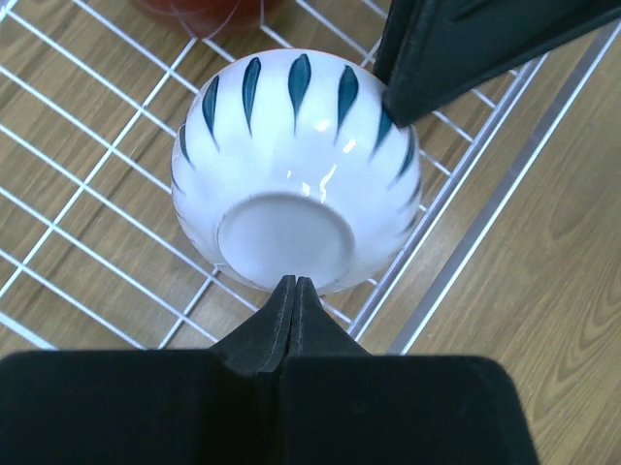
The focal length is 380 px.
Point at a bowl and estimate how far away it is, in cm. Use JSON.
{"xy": [296, 176], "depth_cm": 13.0}
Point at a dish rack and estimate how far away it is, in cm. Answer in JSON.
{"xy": [102, 270], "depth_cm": 24.7}
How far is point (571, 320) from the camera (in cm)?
28.8
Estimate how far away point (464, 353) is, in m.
0.277
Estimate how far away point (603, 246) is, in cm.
29.1
